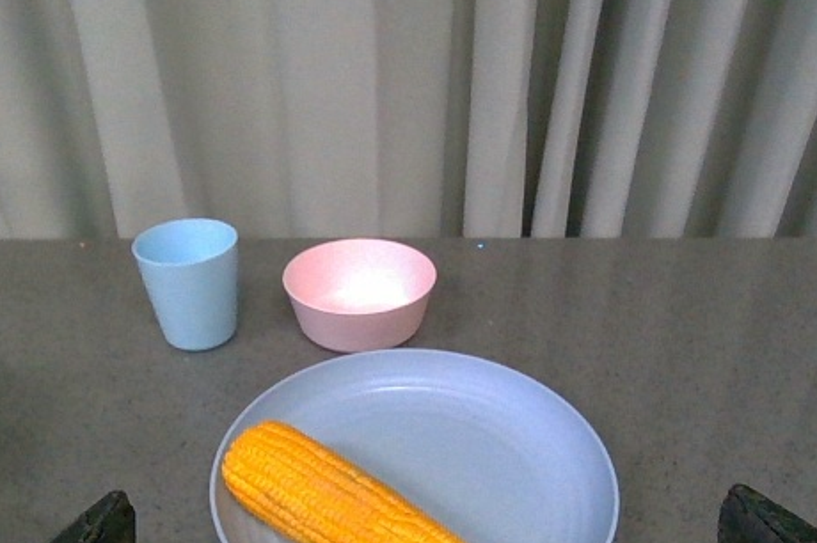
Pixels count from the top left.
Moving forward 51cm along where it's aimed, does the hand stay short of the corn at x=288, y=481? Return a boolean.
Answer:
False
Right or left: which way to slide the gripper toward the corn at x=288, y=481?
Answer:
In the photo, the corn at x=288, y=481 is found to the left of the gripper.
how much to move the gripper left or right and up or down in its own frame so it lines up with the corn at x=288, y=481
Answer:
The sideways and vertical offset from the gripper's axis to the corn at x=288, y=481 is 5.0cm to the left and 17.9cm down.
